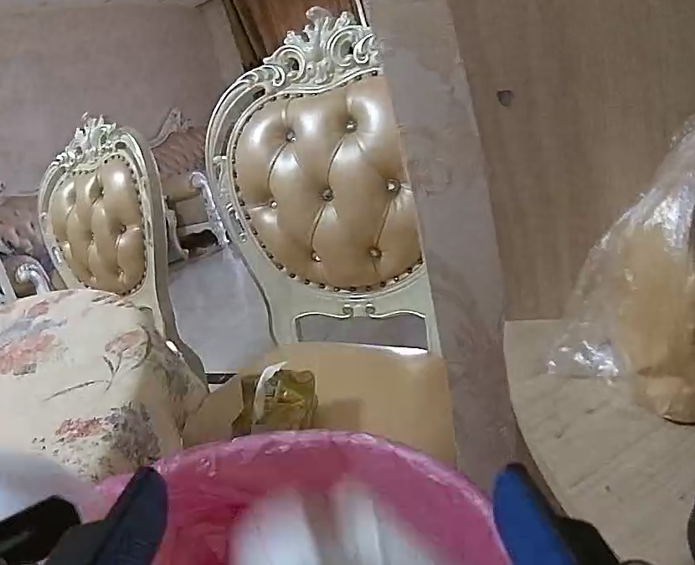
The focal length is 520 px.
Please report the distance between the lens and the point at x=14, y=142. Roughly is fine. Looks like 3.2 m.
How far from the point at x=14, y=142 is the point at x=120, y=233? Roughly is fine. Around 2.8 m, point to point.
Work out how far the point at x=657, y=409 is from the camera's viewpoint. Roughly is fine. 0.2 m from the camera.
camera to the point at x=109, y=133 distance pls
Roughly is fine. Around 1.3 m.
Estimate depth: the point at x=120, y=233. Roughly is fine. Roughly 1.3 m from the viewpoint.
